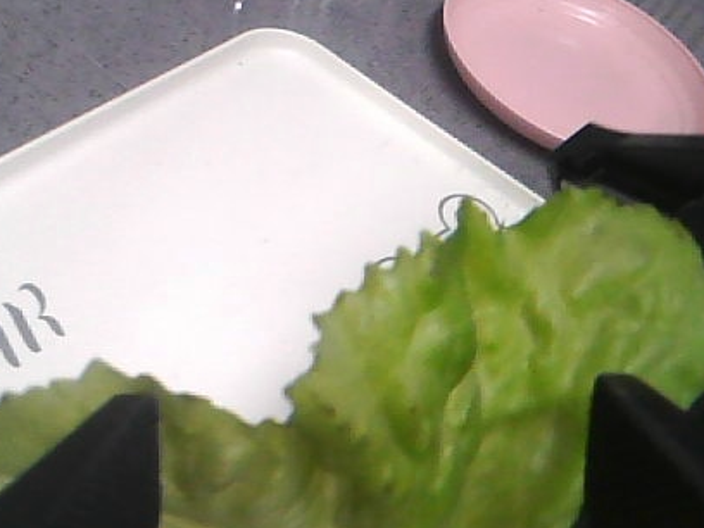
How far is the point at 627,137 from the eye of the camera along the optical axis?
8.65 inches

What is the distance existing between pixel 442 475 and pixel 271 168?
32.9cm

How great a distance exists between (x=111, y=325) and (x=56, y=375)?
0.032 meters

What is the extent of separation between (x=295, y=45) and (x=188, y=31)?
0.064 metres

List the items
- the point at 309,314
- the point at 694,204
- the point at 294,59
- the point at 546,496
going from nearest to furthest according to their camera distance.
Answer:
1. the point at 546,496
2. the point at 694,204
3. the point at 309,314
4. the point at 294,59

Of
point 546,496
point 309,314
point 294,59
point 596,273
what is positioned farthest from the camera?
point 294,59

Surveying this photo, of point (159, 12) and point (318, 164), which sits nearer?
point (318, 164)

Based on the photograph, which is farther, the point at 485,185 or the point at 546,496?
the point at 485,185

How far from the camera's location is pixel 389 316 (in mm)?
146

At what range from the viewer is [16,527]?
85 mm

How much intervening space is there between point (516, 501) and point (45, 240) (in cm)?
29.8

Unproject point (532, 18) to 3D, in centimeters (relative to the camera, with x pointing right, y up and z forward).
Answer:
(13.0, 17.7, 60.6)

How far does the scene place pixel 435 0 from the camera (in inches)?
23.73

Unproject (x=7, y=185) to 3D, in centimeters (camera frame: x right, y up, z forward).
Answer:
(-15.8, 3.6, 39.5)

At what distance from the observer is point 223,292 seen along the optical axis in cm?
39.3

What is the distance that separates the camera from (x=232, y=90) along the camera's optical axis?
1.568ft

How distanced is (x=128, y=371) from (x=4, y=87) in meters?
0.182

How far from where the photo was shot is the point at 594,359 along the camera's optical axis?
15.3 centimetres

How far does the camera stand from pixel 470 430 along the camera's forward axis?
143mm

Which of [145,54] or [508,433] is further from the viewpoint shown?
[145,54]

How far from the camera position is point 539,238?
0.534 ft

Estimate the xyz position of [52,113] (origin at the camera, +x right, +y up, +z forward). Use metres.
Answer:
(-0.153, 0.077, 0.438)

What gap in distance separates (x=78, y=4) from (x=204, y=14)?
2.89 inches
